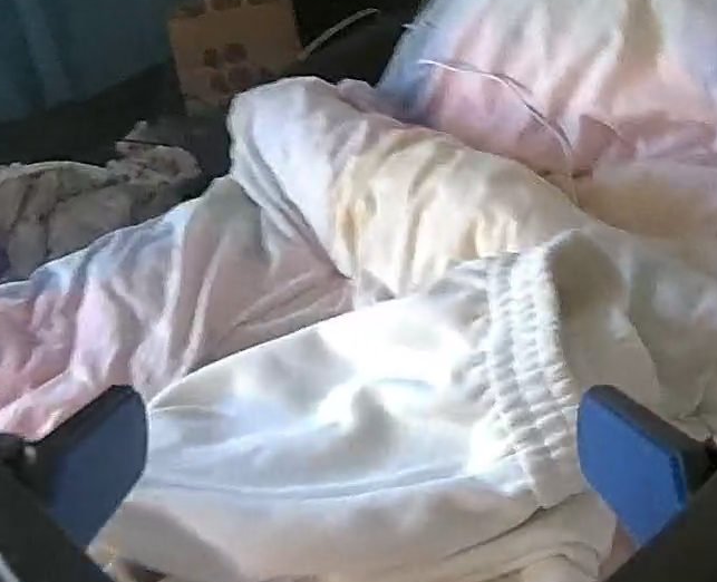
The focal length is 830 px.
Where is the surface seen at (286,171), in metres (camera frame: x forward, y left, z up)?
(0.801, 0.071, 0.116)

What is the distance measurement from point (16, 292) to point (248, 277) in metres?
0.251

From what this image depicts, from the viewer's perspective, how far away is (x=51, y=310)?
29.77 inches

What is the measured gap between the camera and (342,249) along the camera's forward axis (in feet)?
2.269

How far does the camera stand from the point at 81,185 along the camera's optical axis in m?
1.368

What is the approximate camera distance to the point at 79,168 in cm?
139.5

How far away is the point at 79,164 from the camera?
1.499 meters

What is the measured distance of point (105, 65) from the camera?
177.6 cm

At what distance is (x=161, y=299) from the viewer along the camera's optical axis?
0.726 meters

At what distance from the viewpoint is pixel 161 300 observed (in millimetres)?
726

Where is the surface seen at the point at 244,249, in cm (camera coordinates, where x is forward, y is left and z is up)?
(78.4, 10.8, 3.9)

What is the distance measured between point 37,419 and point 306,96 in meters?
0.456

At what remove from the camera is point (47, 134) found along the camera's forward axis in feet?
5.221

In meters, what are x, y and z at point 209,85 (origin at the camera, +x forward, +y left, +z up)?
(1.676, 0.313, 0.425)
